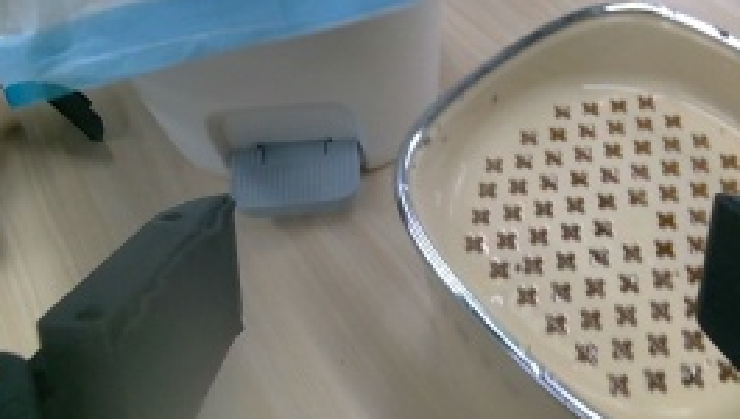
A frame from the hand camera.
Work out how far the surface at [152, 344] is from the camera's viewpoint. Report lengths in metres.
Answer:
0.073 metres
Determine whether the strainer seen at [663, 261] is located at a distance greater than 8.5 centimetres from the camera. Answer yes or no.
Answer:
yes
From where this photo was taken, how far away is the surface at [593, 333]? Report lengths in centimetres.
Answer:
18.6 centimetres
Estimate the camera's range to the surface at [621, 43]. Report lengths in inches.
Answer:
8.9 inches
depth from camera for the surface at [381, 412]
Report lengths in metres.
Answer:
0.283 metres
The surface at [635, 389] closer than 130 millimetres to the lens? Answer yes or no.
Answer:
no
